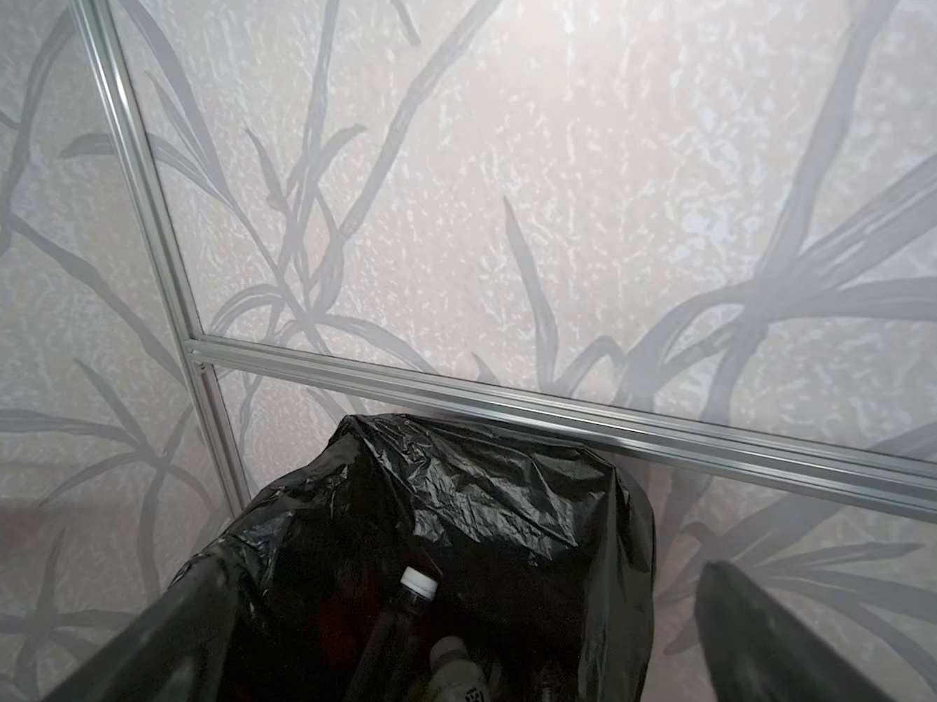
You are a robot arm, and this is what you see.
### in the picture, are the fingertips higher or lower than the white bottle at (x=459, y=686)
In the picture, the fingertips appear higher than the white bottle at (x=459, y=686).

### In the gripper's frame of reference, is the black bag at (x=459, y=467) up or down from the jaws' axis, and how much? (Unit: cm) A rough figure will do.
It's 24 cm down in the gripper's frame.

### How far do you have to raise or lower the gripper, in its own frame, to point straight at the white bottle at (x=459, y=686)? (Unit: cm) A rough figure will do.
Move 41 cm down.

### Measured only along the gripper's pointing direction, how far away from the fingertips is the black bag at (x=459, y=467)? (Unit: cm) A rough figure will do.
Something like 28 cm.

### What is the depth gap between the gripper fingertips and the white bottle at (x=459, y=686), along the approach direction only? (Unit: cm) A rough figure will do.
Approximately 19 cm.

